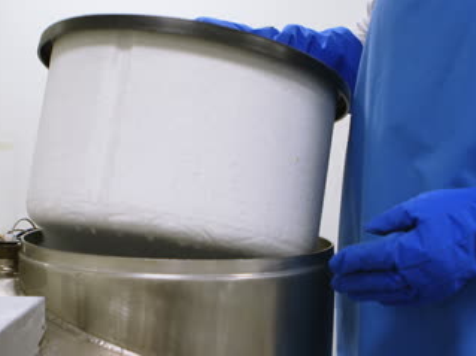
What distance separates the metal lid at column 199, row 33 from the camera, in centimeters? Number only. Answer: 66.8
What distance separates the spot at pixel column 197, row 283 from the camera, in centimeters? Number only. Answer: 66.4
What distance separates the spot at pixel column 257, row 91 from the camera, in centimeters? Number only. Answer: 70.8
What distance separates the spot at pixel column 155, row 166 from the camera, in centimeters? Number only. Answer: 66.1
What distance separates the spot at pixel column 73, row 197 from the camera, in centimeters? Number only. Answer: 67.8
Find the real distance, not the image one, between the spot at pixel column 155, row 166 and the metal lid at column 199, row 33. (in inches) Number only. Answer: 7.1
